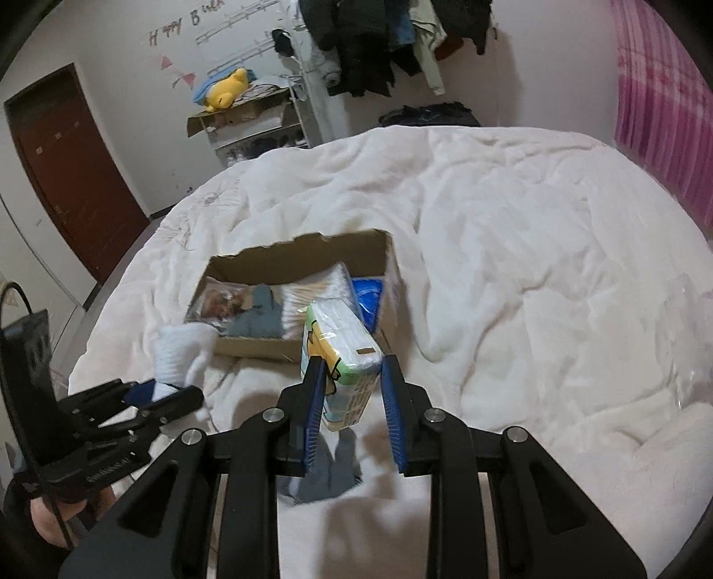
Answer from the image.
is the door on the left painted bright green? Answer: No, it's dark reddish brown.
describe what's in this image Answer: A black gripper with blue inner pads holds a plastic-wrapped pack above a white bedspread, in front of an open cardboard box of items, with a second gripper at left holding something white and knitted.
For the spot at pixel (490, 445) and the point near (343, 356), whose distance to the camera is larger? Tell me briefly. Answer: Farther: the point near (343, 356)
